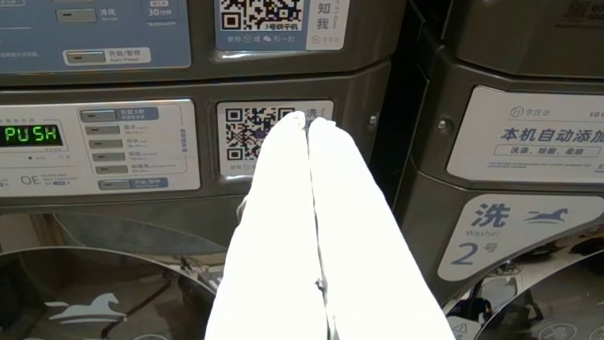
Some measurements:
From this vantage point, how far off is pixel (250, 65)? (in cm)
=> 41.0 centimeters
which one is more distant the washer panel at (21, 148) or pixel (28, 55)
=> The washer panel at (21, 148)
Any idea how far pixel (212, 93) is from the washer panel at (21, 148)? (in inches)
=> 6.9 inches
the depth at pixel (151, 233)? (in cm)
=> 53.6 centimeters
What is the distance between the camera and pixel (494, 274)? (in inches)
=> 25.8 inches
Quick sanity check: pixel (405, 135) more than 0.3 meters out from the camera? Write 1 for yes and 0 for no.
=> 1
